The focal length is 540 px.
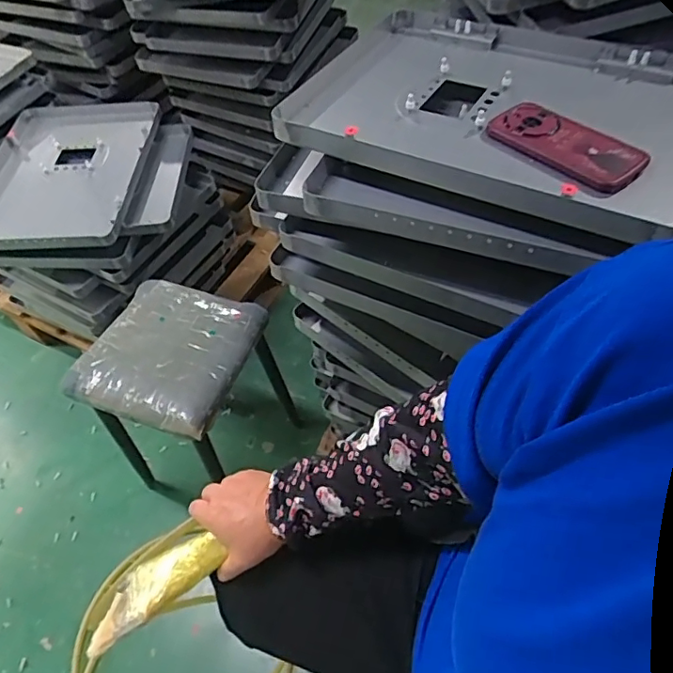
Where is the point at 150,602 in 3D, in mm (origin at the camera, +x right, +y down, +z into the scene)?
(-185, 265, 542)

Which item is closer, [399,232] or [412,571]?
[412,571]

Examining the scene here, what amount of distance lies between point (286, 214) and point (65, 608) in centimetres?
96.1

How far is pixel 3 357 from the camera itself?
1.541 m

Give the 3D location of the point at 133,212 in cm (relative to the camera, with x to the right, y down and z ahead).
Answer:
(-43.0, -26.2, 115.4)

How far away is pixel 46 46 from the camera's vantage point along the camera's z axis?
1.597 meters

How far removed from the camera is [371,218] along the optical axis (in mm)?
583

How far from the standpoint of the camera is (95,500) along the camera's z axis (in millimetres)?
1231

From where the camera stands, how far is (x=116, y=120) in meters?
1.322

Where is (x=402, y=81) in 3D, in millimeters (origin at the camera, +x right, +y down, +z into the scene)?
(93, -357, 759)

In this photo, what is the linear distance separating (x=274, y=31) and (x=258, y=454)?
3.372 feet

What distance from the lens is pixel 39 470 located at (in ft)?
4.251

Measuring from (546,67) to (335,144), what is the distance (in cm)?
33.2

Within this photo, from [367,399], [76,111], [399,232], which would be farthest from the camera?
[76,111]

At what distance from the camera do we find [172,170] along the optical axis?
126.9 cm

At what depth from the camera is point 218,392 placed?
2.875 feet

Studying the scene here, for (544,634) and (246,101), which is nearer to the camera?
(544,634)

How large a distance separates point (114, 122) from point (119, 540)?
97.5 cm

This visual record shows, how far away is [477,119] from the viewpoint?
64.6 centimetres

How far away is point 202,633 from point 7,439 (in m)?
0.716

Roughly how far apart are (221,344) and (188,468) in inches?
18.95

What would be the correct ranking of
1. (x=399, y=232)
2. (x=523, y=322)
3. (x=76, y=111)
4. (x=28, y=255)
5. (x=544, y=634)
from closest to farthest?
(x=544, y=634) → (x=523, y=322) → (x=399, y=232) → (x=28, y=255) → (x=76, y=111)

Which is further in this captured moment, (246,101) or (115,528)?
(246,101)
